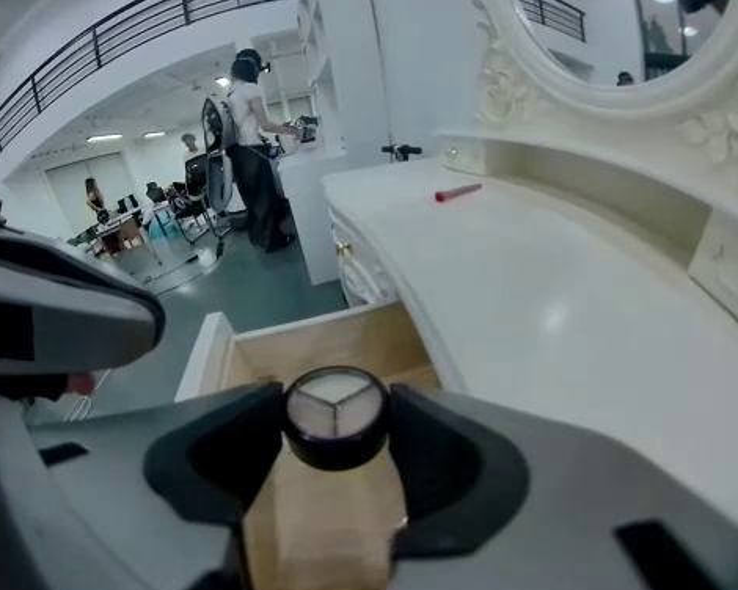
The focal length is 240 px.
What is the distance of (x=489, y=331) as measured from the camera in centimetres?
14.5

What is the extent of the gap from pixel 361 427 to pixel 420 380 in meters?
0.20

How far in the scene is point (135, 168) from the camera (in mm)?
2706

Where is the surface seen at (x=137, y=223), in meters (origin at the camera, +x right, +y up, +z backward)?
(-3.299, 0.937, -2.334)

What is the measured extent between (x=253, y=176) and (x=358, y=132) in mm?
1053

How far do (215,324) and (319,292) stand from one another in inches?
50.01

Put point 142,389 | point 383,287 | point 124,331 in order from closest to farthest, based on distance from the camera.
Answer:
1. point 124,331
2. point 383,287
3. point 142,389

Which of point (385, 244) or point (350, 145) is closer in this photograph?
point (385, 244)

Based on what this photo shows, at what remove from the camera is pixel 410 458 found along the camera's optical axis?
0.278 ft

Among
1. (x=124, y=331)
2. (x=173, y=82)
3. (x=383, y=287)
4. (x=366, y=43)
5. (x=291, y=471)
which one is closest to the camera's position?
(x=124, y=331)

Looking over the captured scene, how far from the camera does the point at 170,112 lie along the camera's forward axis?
96.06 inches

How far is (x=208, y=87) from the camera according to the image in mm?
2443

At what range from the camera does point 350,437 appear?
0.09 meters

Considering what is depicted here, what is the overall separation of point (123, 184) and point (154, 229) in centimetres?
171.9

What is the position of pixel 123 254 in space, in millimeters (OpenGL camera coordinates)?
(-3787, 503, -2487)

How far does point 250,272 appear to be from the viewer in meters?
1.76

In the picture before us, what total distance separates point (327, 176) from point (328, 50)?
789mm

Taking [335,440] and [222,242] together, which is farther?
[222,242]

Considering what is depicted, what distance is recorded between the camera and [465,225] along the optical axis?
269 millimetres

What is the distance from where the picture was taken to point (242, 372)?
24.1 centimetres

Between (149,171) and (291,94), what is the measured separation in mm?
3018

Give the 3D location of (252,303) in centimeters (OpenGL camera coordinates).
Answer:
(-77.0, -7.1, -145.3)

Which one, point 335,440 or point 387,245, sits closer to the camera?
point 335,440
